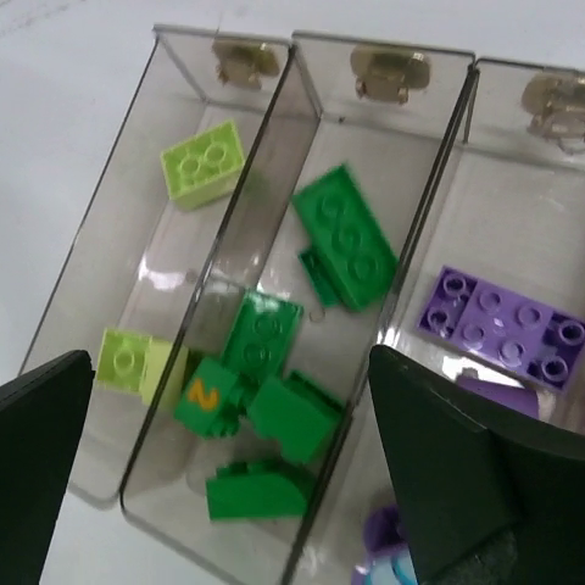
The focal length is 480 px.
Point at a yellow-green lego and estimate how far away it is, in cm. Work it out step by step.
Position in the image: (201, 167)
Endpoints: (167, 184), (243, 149)
Apparent size = √((243 - 167)² + (184 - 149)²) = 84 px
Physical size ≈ 4.7 cm
Depth = focal length · physical size / apparent size = 480 · 4.7 / 84 = 26.9 cm
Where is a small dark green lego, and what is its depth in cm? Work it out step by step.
Position in the image: (258, 490)
Endpoints: (259, 461), (262, 518)
Apparent size = √((262 - 259)² + (518 - 461)²) = 57 px
Physical size ≈ 2.4 cm
Depth = focal length · physical size / apparent size = 480 · 2.4 / 57 = 20.2 cm
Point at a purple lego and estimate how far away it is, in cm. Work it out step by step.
Position in the image: (485, 319)
Endpoints: (490, 361), (518, 294)
Apparent size = √((518 - 490)² + (361 - 294)²) = 73 px
Physical size ≈ 3.1 cm
Depth = focal length · physical size / apparent size = 480 · 3.1 / 73 = 20.4 cm
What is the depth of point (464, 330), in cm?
20.4
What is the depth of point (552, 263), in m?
0.220
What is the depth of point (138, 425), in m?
0.277
